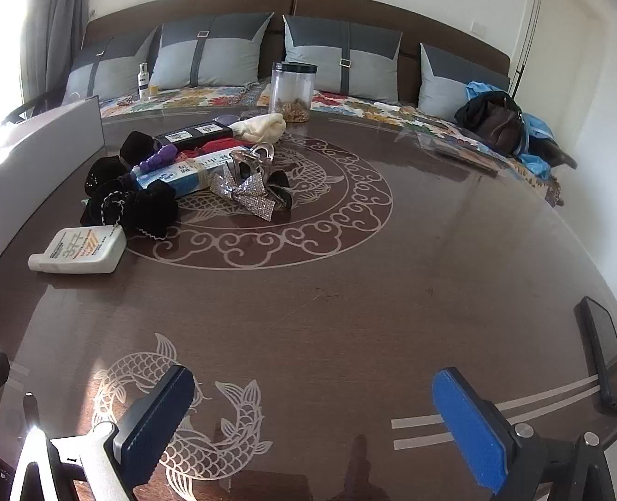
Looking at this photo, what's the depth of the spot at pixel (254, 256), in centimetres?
About 23.0 centimetres.

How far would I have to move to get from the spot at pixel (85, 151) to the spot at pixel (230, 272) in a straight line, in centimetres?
About 39.2 centimetres.

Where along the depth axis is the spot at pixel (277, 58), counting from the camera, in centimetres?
About 118.6 centimetres.

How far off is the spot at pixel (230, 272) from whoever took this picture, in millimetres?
About 214 millimetres.

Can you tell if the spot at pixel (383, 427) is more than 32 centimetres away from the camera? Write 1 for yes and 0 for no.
0

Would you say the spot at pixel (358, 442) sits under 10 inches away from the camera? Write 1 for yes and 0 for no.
1

